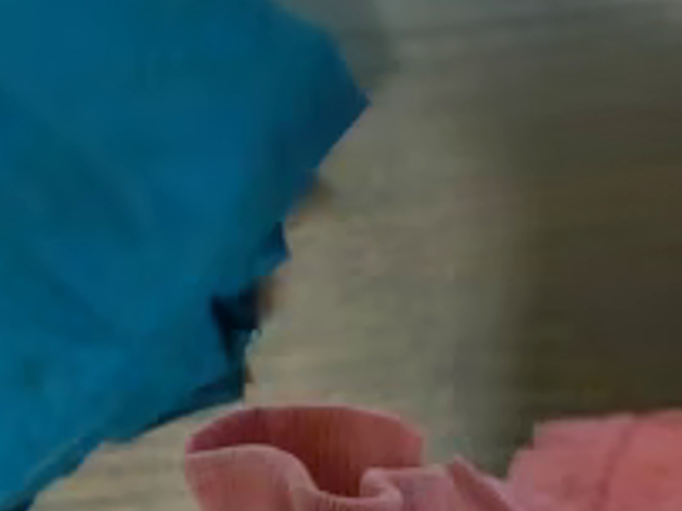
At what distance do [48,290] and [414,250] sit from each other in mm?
143

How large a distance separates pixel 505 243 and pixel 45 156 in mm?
169

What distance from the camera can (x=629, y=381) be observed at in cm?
38.9

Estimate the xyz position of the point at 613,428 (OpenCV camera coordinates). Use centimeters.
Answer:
(8.1, 5.2, 32.6)

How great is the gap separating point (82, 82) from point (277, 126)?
0.229ft

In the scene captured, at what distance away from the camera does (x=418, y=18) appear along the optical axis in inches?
17.27

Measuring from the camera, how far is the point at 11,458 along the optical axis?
0.325m

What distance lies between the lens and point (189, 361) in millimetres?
355

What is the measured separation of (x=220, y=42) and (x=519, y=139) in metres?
0.127

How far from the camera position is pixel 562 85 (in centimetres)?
41.9

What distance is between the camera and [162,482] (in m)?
0.419

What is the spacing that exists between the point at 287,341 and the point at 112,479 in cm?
8.6

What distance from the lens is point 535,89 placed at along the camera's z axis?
1.382 ft

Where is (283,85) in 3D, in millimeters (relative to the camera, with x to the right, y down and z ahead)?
(-18, -55, 353)

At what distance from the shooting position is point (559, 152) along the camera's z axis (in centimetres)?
41.4

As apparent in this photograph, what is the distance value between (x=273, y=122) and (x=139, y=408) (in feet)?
0.337

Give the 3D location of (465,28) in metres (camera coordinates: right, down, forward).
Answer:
(0.050, -0.090, 0.434)

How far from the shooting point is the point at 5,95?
377 millimetres
